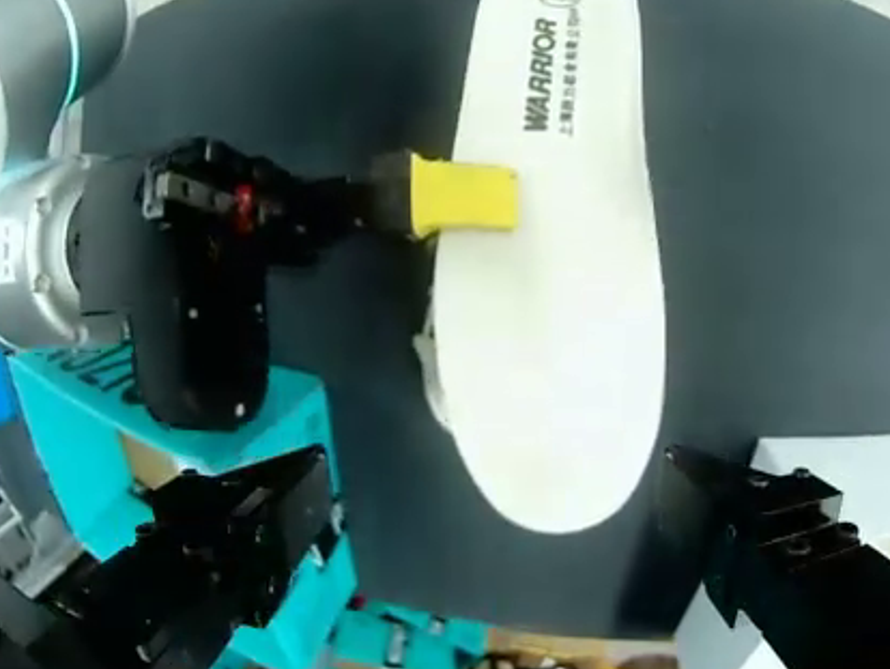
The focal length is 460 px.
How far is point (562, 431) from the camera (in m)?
0.16
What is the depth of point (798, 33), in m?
0.25
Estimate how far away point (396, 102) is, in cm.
31.5
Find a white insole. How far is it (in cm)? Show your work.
Pixel: (549, 306)
Edges: (441, 238), (654, 238)
Span in the image = 654 - 441 = 213 px
Real span ~ 7.6 cm
Distance from the camera = focal length * real span / span in the image = 460 * 7.6 / 213 = 16.4 cm
